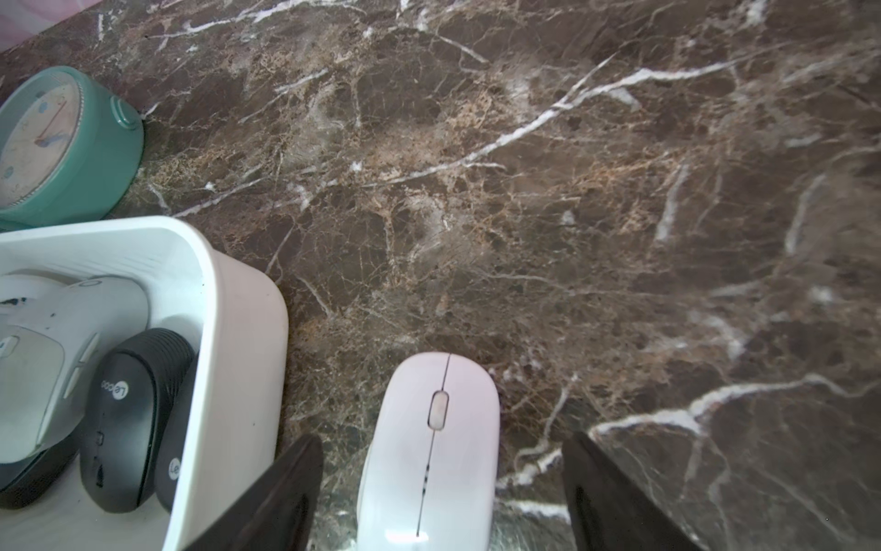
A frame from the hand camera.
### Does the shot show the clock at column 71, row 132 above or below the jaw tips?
above

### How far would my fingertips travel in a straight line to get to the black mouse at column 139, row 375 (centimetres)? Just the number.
19.0

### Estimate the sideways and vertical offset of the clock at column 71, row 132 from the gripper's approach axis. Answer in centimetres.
27.7 to the left and 7.5 up

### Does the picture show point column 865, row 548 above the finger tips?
no

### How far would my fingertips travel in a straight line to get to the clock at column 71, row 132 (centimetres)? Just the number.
34.2

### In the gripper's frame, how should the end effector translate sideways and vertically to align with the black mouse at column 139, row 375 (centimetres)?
17.2 to the left and 3.8 down

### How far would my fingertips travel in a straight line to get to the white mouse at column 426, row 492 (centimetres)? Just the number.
4.8

